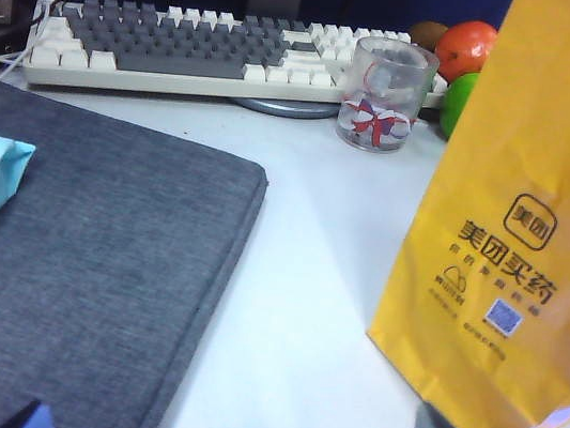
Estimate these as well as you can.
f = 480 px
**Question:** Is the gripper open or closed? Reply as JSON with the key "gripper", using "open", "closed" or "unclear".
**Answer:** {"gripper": "open"}

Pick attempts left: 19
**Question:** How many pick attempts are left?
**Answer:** 19 pick attempts

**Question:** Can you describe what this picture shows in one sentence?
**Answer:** A white desk holds a grey and white keyboard, a clear glass with a red and blue design, some round fruit-like items, a dark grey fabric item and a yellow bag with Chinese printing.

**Question:** please estimate depth for the grey mat seen at (x=86, y=288)
Round it.
**Answer:** Somewhere near 0.24 m.

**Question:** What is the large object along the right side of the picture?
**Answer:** A yellow bag with Chinese printing

